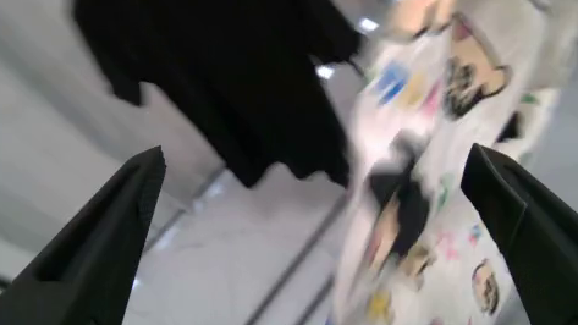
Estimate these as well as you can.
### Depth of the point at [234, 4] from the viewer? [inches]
25.4

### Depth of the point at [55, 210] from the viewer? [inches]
52.4

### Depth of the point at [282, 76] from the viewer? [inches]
30.0

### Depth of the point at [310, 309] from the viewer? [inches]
46.7

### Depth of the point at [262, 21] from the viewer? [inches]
26.3

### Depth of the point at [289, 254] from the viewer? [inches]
52.6

